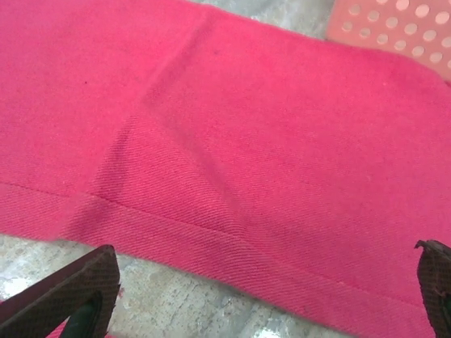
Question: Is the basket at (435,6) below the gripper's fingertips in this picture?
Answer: no

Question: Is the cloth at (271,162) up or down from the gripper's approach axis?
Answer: down

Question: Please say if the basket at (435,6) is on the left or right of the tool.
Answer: right

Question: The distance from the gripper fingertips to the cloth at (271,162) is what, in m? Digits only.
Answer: 0.103

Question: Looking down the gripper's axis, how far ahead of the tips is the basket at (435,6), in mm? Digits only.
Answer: 170

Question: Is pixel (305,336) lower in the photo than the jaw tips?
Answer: yes

